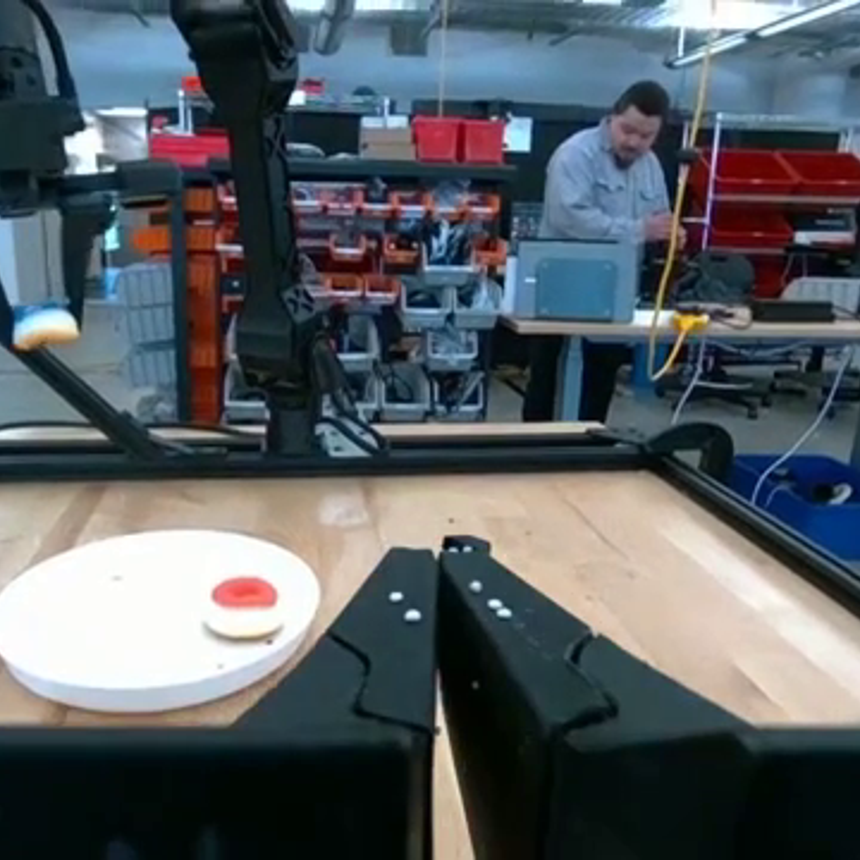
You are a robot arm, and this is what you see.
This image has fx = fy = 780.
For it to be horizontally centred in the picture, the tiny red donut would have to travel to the right.
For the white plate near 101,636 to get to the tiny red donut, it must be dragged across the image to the right.
